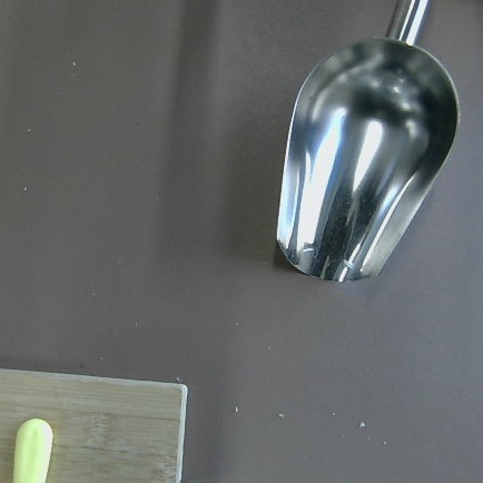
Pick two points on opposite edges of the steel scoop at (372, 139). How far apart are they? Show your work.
True size ≈ 9.7 cm
Endpoints: (291, 124), (448, 153)
Size in the image = √((448 - 291)² + (153 - 124)²) = 160 px
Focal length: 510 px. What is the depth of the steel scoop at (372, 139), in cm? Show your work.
Distance = focal length · true size / size in the image = 510 · 9.7 / 160 = 30.9 cm
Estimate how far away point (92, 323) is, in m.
0.348
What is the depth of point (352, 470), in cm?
32.7
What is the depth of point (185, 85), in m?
0.360
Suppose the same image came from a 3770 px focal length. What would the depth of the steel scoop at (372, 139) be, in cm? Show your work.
Distance = focal length · true size / size in the image = 3770 · 9.7 / 160 = 228.6 cm
